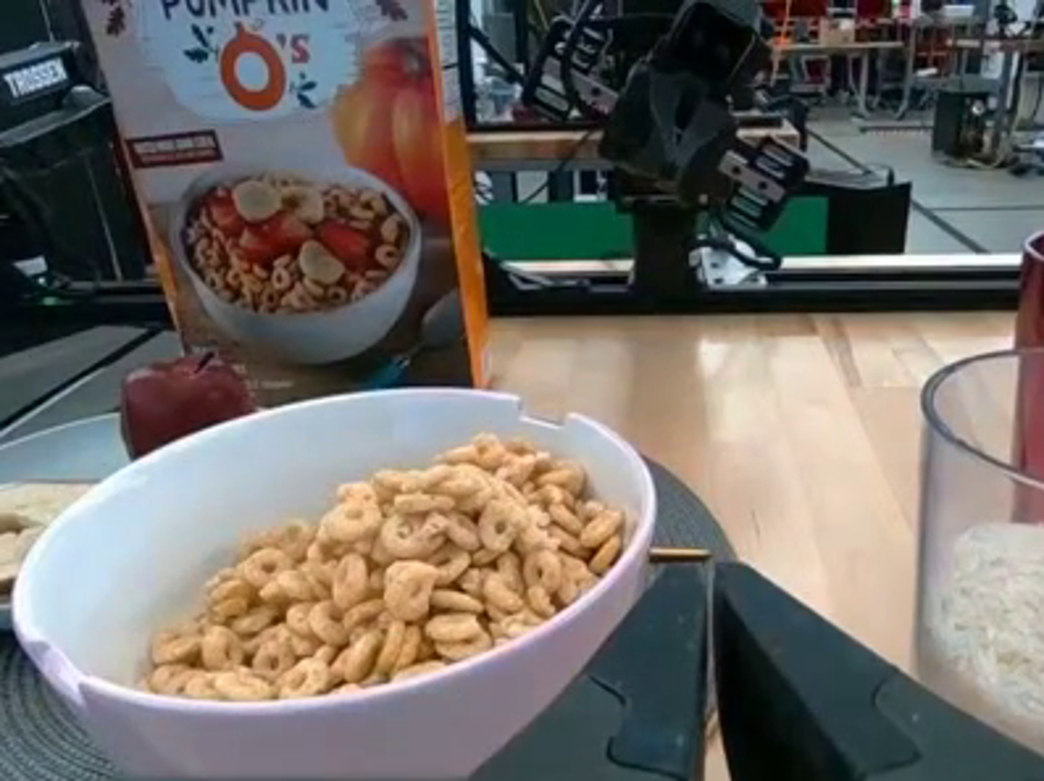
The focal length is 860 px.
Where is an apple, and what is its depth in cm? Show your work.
Pixel: (188, 393)
Opposite edges: (121, 419), (238, 372)
Size in pixels = sqrt((238 - 121)^2 + (419 - 372)^2) = 126 px
Real size ≈ 5.5 cm
Depth = focal length * real size / size in pixels = 860 * 5.5 / 126 = 37.5 cm
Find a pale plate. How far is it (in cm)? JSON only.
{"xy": [77, 450], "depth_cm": 47.1}
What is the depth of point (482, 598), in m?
0.257
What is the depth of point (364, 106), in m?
0.478
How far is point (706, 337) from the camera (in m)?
0.662
